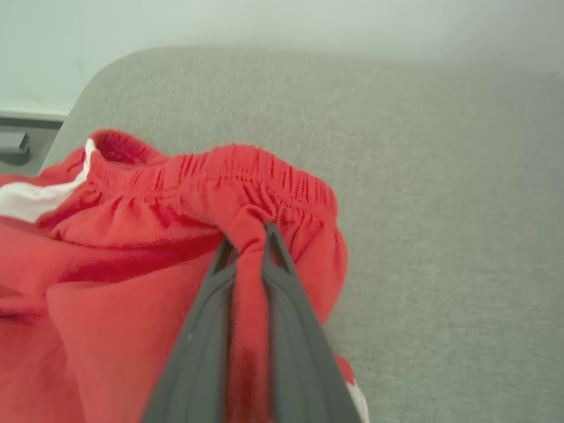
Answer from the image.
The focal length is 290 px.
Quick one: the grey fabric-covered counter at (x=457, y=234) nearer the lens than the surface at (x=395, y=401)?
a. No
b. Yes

a. No

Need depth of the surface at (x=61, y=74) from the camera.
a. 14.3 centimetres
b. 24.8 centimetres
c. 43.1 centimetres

c. 43.1 centimetres

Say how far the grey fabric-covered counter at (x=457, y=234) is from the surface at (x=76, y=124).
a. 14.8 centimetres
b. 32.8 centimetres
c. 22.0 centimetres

b. 32.8 centimetres

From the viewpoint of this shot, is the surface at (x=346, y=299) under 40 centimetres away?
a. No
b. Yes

b. Yes

